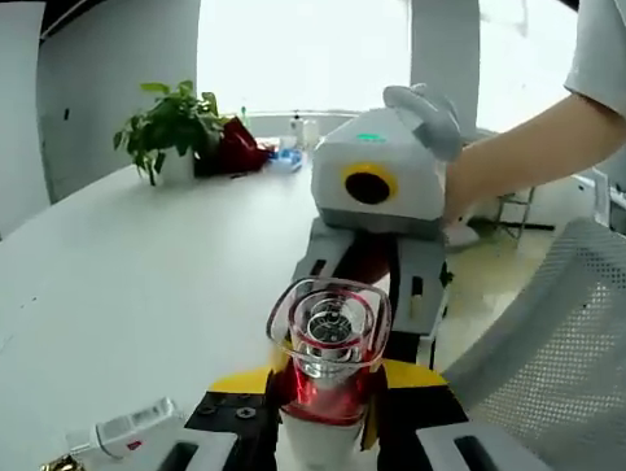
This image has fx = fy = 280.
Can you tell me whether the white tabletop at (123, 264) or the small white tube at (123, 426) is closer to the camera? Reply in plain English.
The small white tube is in front.
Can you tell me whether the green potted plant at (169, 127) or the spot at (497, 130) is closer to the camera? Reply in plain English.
The green potted plant at (169, 127) is in front.
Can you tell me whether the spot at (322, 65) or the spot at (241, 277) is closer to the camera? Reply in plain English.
The spot at (241, 277) is in front.
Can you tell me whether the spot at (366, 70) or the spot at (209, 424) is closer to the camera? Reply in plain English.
The spot at (209, 424) is in front.
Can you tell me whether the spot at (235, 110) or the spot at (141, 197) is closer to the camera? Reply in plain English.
The spot at (141, 197) is in front.
